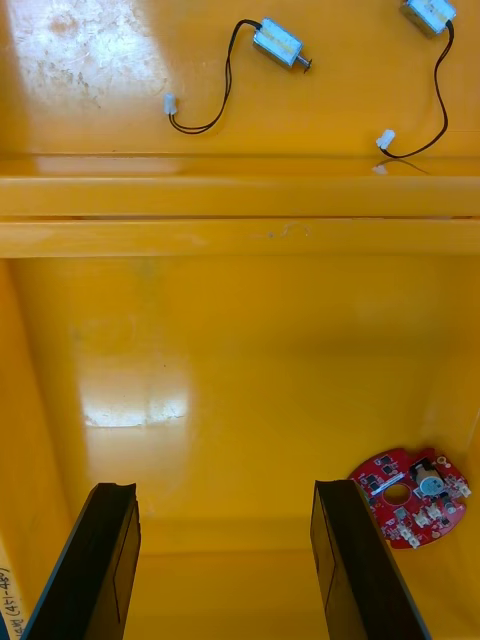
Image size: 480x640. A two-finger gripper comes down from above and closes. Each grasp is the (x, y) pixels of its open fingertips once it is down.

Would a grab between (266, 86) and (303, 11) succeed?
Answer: Yes

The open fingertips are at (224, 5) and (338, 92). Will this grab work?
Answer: Yes

